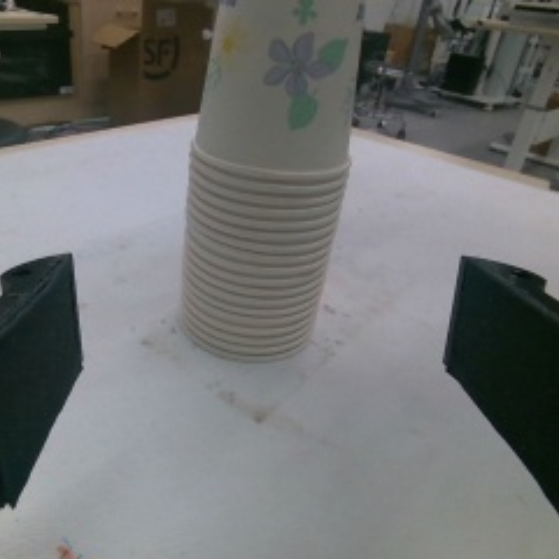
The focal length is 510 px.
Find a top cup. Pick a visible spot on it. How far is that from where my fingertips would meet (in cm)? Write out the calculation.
Where the fingertips would meet: at (262, 312), depth: about 11.4 cm
Top cup: at (276, 119), depth: about 19.2 cm
Ahead = object depth - fingertip depth = 19.2 - 11.4 = 7.8 cm
Right of the fingertips: about 1.2 cm
Down from the fingertips: about -6.8 cm
Straight-line distance = sqrt(ahead^2 + right^2 + down^2) = sqrt(7.8^2 + 1.2^2 + (-6.8)^2) = 10.4 cm
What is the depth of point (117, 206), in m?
0.388
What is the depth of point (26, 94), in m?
2.610
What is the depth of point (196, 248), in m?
0.233
